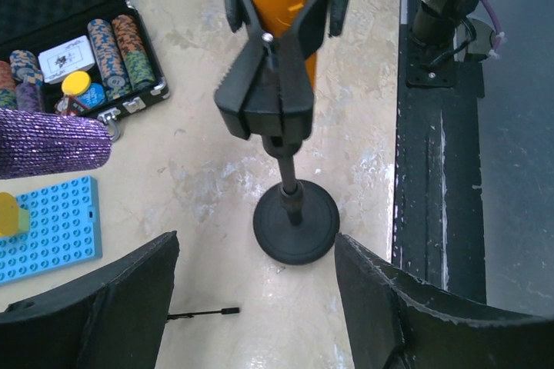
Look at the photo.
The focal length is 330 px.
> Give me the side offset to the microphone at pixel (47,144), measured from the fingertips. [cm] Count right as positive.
-11.9
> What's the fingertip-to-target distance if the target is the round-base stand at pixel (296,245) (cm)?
29.7
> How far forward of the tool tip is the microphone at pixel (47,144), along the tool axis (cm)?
6.0
